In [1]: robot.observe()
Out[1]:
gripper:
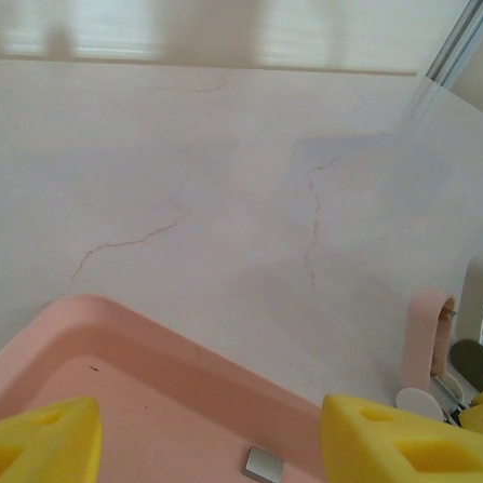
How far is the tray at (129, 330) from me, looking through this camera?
It's roughly 20.2 centimetres from the lens.
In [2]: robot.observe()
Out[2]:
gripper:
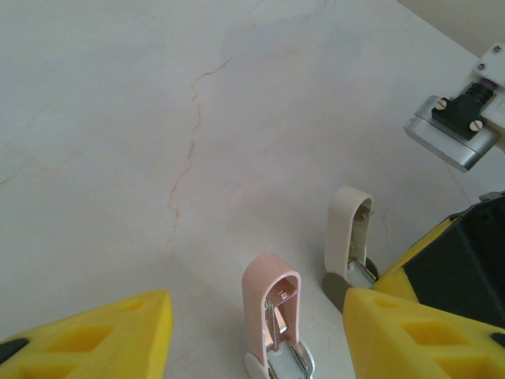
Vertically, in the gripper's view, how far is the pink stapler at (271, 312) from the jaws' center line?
Looks like 4.0 centimetres down.
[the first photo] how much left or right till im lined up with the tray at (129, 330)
Roughly 3.8 centimetres to the left for the tray at (129, 330).
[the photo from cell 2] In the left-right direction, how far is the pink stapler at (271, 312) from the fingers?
Estimate: 0.7 centimetres to the right.
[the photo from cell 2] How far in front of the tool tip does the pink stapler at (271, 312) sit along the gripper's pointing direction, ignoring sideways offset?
Something like 3.4 centimetres.
